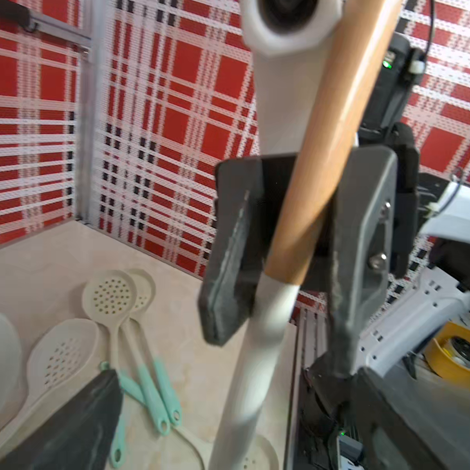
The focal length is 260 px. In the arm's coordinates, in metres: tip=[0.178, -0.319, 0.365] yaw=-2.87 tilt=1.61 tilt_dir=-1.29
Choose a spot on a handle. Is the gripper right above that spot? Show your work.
Handle: pixel (306, 211)
Going straight down, the gripper lands at: (215, 432)
Error right in the image ~ 0.010 m
Error up in the image ~ 0.024 m
Image right, in the arm's axes = (cos(yaw), sin(yaw)) = (cos(-2.87), sin(-2.87)) = (-0.963, -0.268)
Image up, in the arm's axes = (-sin(yaw), cos(yaw)) = (0.268, -0.963)
Move = error right * image right + error up * image up = 0.010 * (-0.963, -0.268) + 0.024 * (0.268, -0.963) = (-0.003, -0.026) m
New position = tip + move = (0.178, -0.319) + (-0.003, -0.026) = (0.175, -0.345) m
Length of the move = sqrt((-0.003)**2 + (-0.026)**2) = 0.026 m
Lined up (within 0.02 m)? 0.026 >= 0.02, so no
